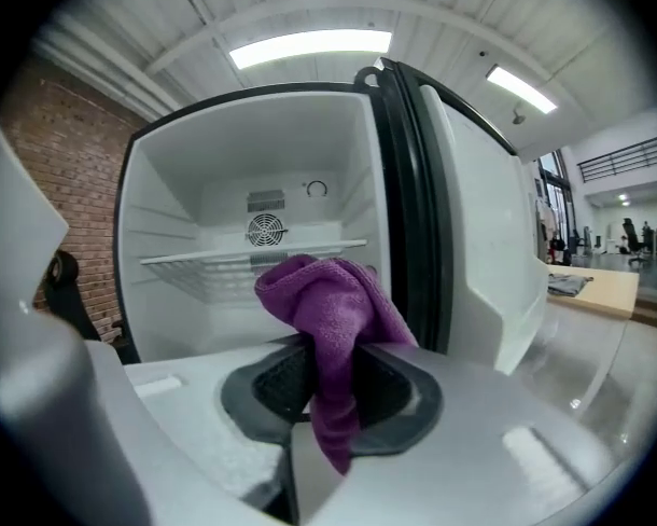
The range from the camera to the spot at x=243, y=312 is 14.2 inches.
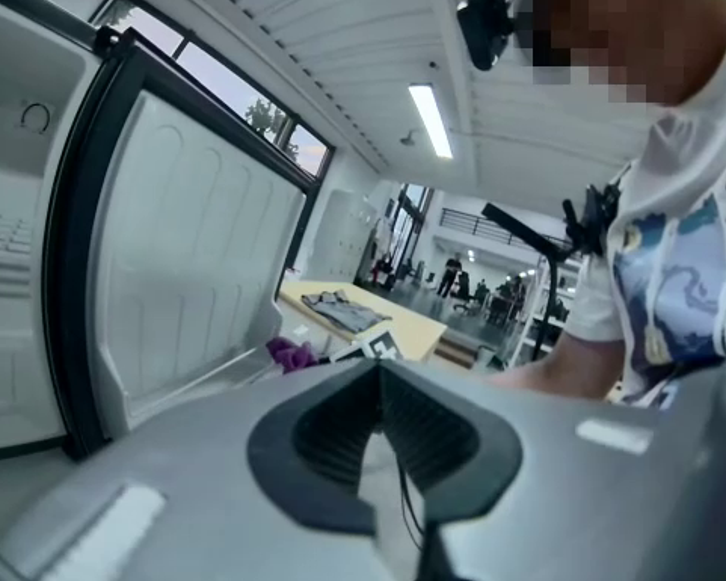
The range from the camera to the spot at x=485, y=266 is 149.0 inches.
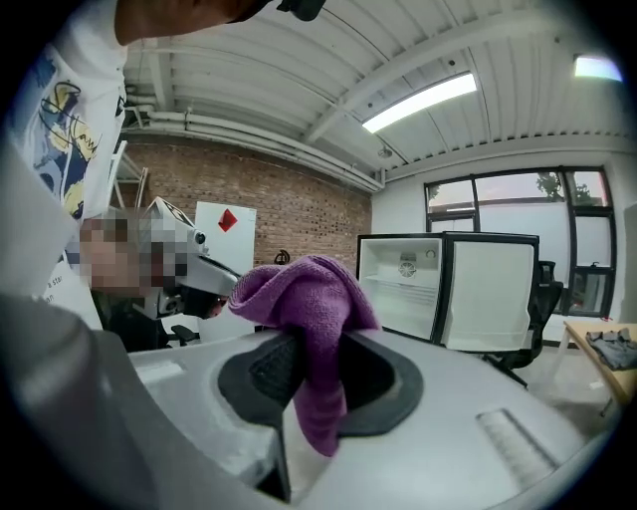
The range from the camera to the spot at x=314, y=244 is 91.8 inches.
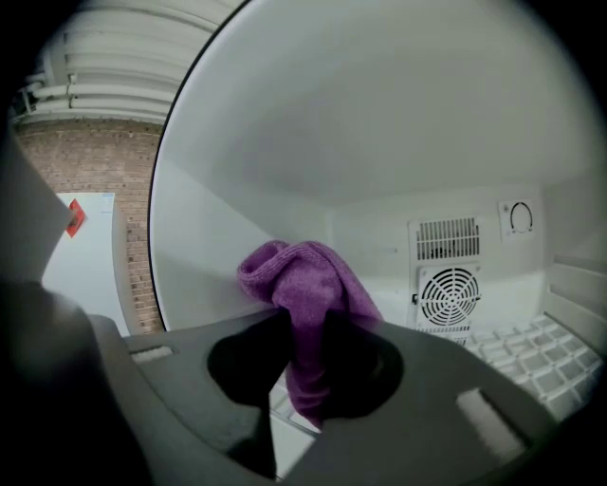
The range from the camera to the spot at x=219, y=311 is 3.2 inches.
